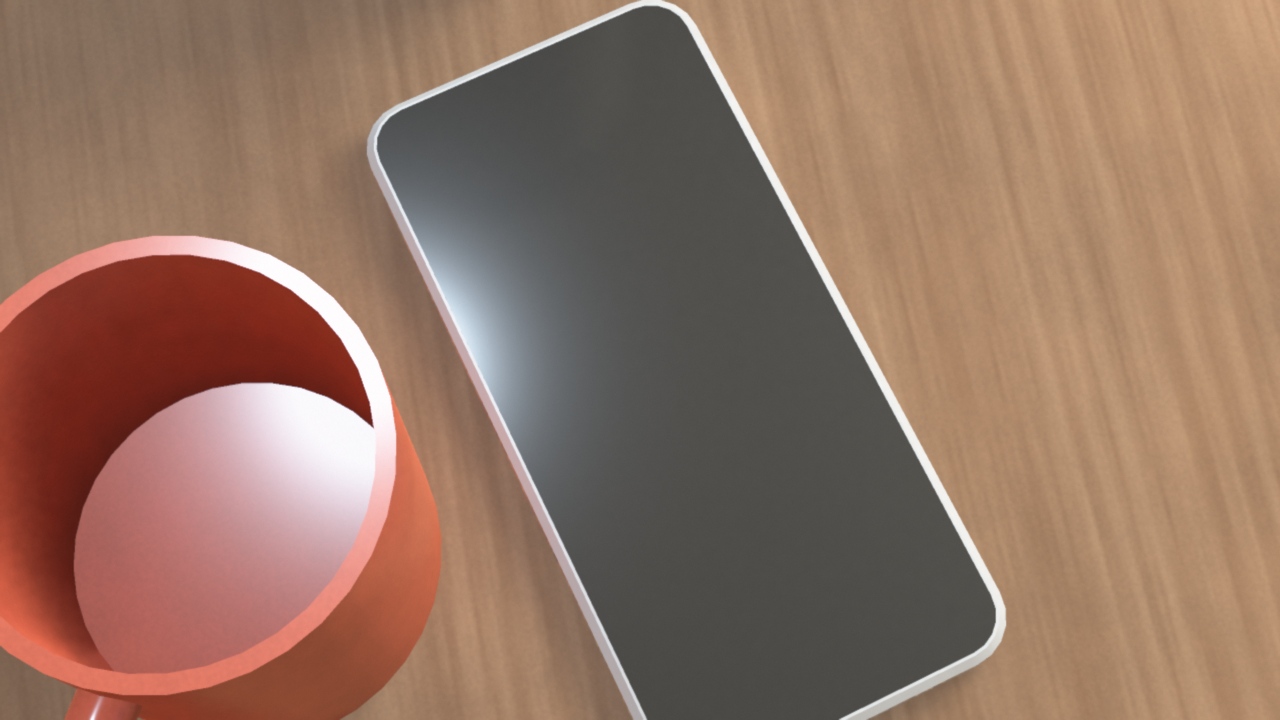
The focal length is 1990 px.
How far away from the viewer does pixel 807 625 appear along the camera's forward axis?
352mm

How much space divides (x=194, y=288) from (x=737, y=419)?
0.103 metres

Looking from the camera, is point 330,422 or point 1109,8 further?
point 1109,8

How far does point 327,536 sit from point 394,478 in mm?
75

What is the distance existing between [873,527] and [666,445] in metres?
0.040

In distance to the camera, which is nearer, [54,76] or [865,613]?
[865,613]

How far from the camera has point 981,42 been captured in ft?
1.289

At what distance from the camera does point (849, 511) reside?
1.174 feet

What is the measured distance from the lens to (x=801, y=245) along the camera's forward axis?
372mm

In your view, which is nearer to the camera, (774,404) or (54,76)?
(774,404)

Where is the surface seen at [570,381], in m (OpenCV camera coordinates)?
(-0.013, 0.004, 0.364)

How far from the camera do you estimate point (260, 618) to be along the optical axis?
35.6cm

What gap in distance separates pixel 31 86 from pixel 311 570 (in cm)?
11.3

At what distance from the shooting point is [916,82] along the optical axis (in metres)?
0.390

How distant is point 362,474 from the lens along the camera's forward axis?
363mm

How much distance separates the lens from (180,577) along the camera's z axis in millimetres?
358

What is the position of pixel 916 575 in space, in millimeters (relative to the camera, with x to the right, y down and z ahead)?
(49, 38, 355)

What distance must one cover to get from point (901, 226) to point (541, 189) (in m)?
0.069

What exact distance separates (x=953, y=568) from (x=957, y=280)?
58 mm

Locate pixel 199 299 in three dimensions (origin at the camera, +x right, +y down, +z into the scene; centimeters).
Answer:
(-7.1, -1.0, 31.9)

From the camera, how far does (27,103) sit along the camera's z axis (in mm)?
387
